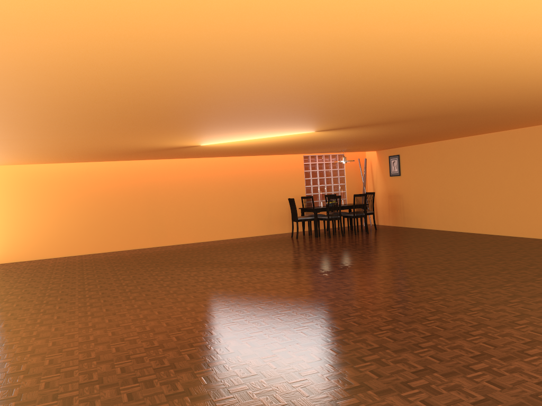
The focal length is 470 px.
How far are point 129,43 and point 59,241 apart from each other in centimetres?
762

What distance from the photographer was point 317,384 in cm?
250

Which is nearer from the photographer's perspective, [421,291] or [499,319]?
[499,319]

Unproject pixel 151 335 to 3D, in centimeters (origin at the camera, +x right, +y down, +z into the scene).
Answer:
(-91, 100, 355)

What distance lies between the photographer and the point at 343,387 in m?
2.43

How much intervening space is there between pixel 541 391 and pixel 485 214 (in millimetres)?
6338

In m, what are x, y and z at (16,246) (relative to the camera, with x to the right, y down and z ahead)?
(-4.57, 0.78, 8.44)

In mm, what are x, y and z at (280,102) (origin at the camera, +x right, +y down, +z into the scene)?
(72, -785, 3652)

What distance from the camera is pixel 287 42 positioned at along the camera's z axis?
2133mm

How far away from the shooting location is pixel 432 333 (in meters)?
3.18

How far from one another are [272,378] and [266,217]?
303 inches

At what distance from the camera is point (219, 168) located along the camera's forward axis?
388 inches

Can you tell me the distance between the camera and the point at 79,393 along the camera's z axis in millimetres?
2581

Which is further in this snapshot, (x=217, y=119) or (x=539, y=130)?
(x=539, y=130)

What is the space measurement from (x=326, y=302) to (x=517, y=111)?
3.08 m

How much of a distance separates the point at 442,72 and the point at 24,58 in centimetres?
236

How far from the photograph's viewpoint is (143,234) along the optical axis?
30.5ft

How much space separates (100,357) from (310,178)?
26.2 feet

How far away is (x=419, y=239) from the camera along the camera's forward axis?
7.93 meters

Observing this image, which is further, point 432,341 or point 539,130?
point 539,130

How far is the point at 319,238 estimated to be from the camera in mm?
9003

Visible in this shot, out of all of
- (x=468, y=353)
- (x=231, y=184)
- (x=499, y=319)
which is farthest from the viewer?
(x=231, y=184)

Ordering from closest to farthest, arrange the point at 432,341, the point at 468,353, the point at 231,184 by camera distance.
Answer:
1. the point at 468,353
2. the point at 432,341
3. the point at 231,184
